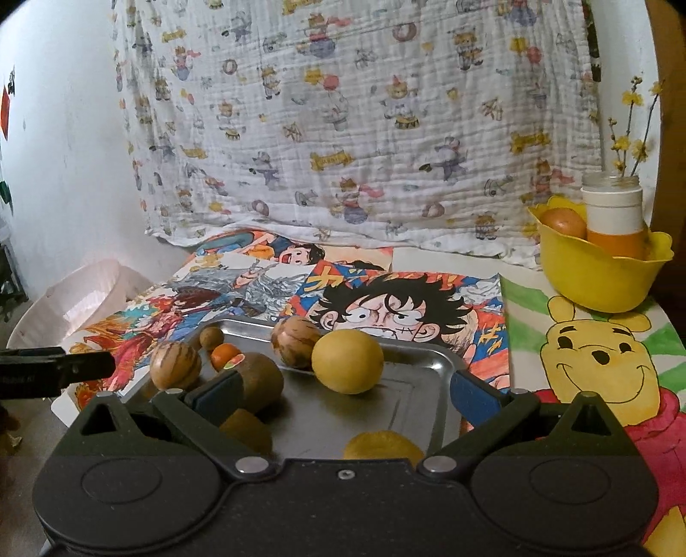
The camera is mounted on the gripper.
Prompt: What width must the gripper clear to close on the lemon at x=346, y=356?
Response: 6.1 centimeters wide.

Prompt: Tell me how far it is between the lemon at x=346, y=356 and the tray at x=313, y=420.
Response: Around 6.2 centimeters.

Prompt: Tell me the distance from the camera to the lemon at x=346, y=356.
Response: 25.5 centimeters from the camera.

